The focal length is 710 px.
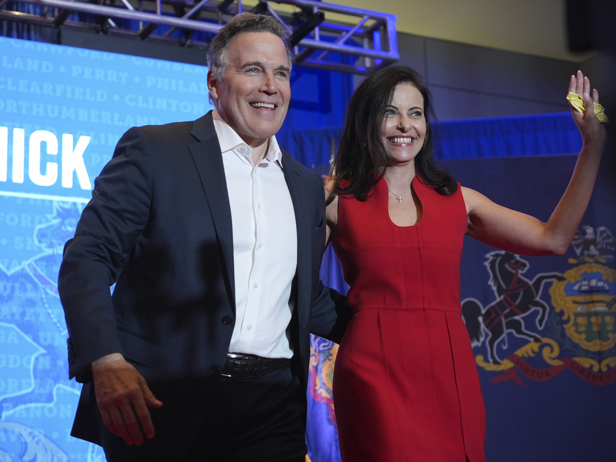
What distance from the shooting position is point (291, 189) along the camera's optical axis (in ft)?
5.94

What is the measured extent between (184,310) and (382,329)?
64 cm

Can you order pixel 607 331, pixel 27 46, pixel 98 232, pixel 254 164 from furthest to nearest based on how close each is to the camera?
pixel 607 331 > pixel 27 46 > pixel 254 164 > pixel 98 232

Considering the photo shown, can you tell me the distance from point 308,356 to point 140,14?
3186 mm

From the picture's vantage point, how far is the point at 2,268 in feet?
12.0

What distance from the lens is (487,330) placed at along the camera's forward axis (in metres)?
4.63

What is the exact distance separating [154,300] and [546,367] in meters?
3.62

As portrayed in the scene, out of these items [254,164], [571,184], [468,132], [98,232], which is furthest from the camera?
[468,132]

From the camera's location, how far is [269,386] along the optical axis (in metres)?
1.64

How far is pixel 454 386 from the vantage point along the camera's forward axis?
1938 millimetres

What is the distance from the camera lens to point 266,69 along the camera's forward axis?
1.84 m

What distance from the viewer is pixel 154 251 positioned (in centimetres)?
156

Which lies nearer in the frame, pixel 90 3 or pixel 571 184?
pixel 571 184

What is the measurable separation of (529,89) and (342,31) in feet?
11.2

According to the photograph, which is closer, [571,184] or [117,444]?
[117,444]

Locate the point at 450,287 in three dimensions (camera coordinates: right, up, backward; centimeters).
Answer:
(41, -16, -205)

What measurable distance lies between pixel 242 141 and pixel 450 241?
0.71 meters

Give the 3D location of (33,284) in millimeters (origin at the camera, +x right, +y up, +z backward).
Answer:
(-1460, -287, -3735)

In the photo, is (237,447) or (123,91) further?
(123,91)

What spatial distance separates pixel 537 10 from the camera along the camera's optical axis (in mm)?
6997

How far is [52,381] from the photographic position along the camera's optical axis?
3716 millimetres

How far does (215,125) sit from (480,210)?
0.90 metres

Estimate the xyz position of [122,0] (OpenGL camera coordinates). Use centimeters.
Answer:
(-115, 144, -438)
